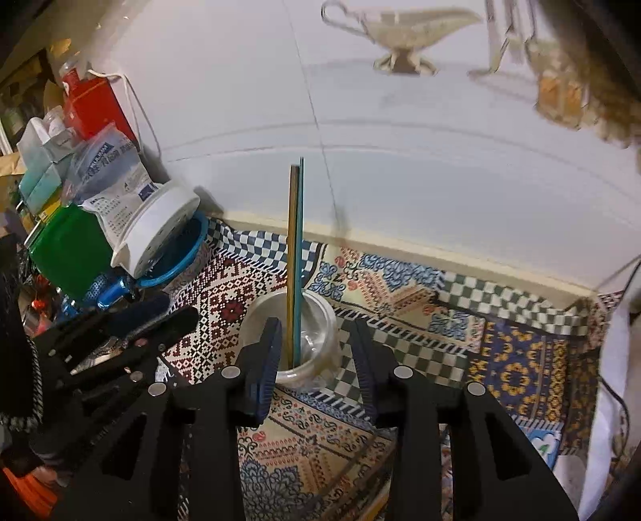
### Report the depth value at point (199,366). Use mm.
The camera is 294mm from point (199,366).

### Compute the norm of the vector from point (464,140) to point (199,366). Use mm.
Just about 403mm.

### Compare the depth of point (338,434) and point (464,140). Which is farther?
Point (338,434), by depth.

### depth check: point (178,381) vs point (351,102), which is farther
point (178,381)

### I need to know: is point (215,208) nearer the camera than point (447,311) is?
No.

### How far apart, point to point, are point (447,311) and point (215,208)? Use mm.
My estimate is 430mm.

